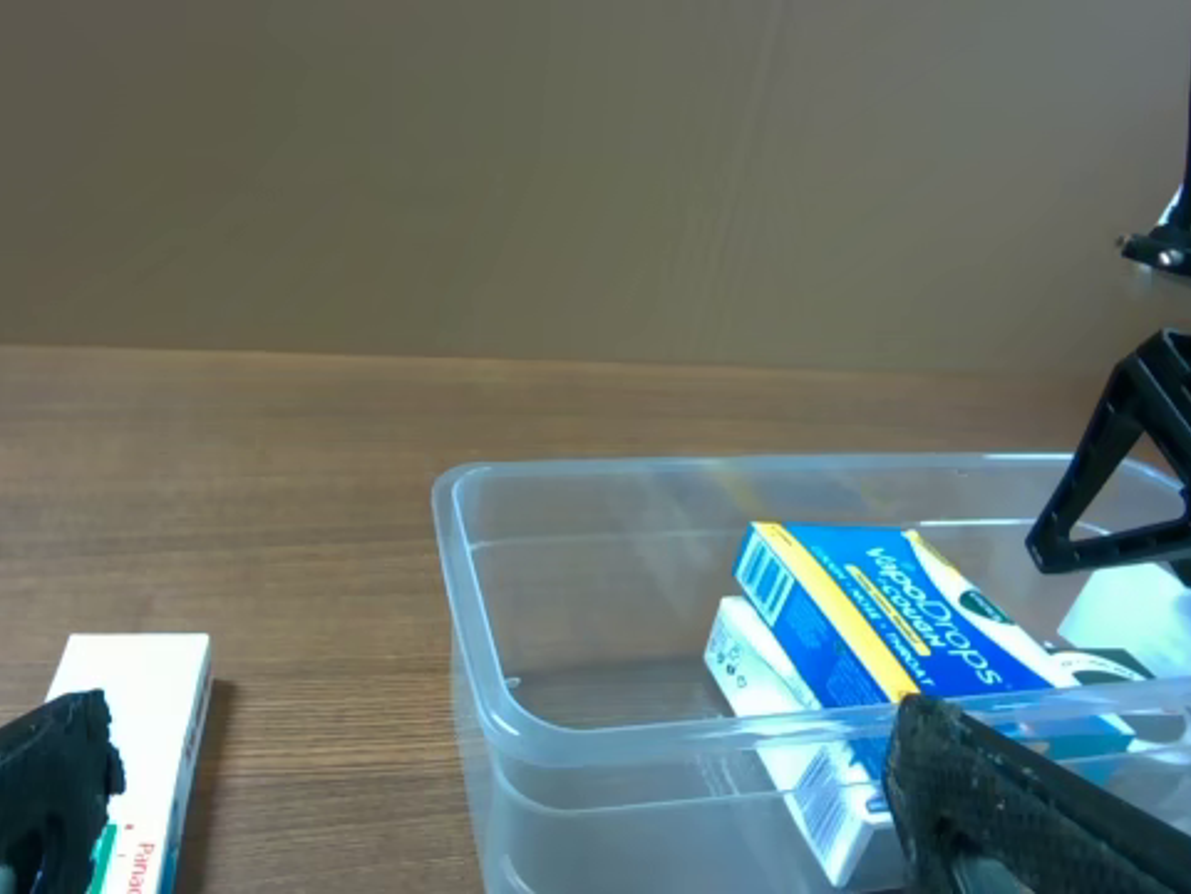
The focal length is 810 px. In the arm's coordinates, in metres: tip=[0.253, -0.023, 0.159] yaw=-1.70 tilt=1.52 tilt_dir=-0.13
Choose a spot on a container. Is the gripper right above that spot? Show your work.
Container: at (628, 803)
Going straight down, the gripper lands: below the picture
Offset right in the picture ≈ 0.044 m
Offset up in the picture ≈ 0.073 m
Picture right, in the arm's axes = (cos(yaw), sin(yaw)) = (cos(-1.70), sin(-1.70)) = (-0.129, -0.992)
Picture up, in the arm's axes = (-sin(yaw), cos(yaw)) = (0.992, -0.129)
Move = offset right × picture right + offset up × picture up = 0.044 × (-0.129, -0.992) + 0.073 × (0.992, -0.129) = (0.067, -0.053) m
Goal = tip + move = (0.253, -0.023) + (0.067, -0.053) = (0.320, -0.076) m
Distance to move = √(0.067² + (-0.053)²) = 0.085 m
Lined up (within 0.02 m)? 0.085 ≥ 0.02, so no
